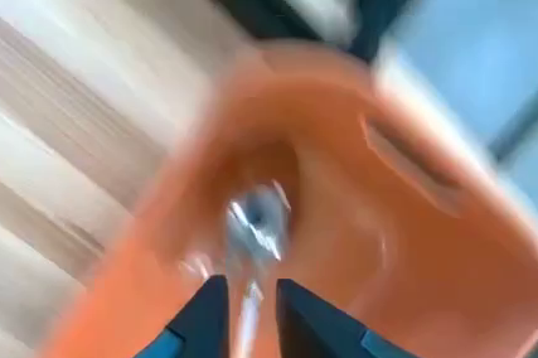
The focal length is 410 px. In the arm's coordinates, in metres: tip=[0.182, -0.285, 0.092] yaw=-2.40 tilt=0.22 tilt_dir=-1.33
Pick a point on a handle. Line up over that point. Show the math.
Handle: pixel (247, 327)
Going straight down, the gripper lands at: (224, 228)
Offset right in the image ~ 0.013 m
Offset up in the image ~ -0.054 m
Image right, in the arm's axes = (cos(yaw), sin(yaw)) = (cos(-2.40), sin(-2.40)) = (-0.737, -0.675)
Image up, in the arm's axes = (-sin(yaw), cos(yaw)) = (0.675, -0.737)
Move = offset right * image right + offset up * image up = 0.013 * (-0.737, -0.675) + (-0.054) * (0.675, -0.737) = (-0.046, 0.031) m
Target = tip + move = (0.182, -0.285) + (-0.046, 0.031) = (0.136, -0.254) m
Length of the move = sqrt((-0.046)**2 + 0.031**2) = 0.055 m
Lined up before the move (within 0.02 m)? 0.055 >= 0.02, so no
